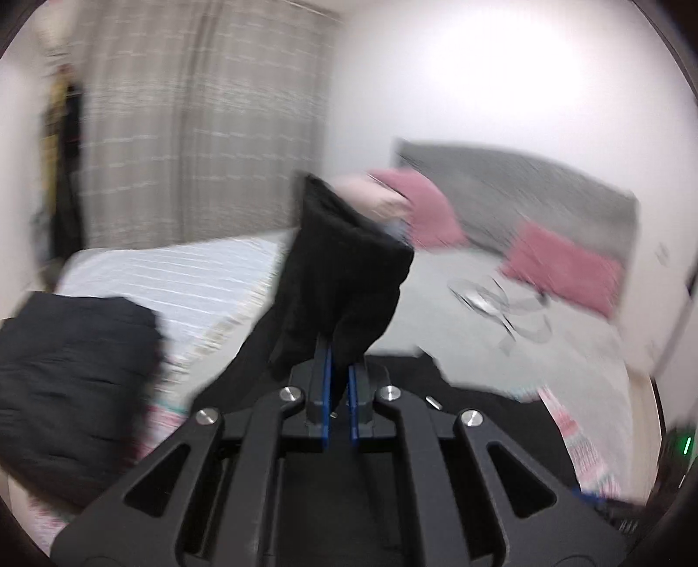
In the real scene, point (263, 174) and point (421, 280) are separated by 1803 millimeters, point to point.
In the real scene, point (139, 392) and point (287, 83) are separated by 2623 millimeters, point to point.
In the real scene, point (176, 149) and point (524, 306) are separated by 2367 millimeters, point to point.
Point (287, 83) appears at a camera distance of 1999 millimeters.
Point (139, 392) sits 298 millimeters from the camera.
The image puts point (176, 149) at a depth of 1611 millimeters.
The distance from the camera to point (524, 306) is 873 millimeters.
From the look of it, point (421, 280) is 1011 millimeters from the camera.
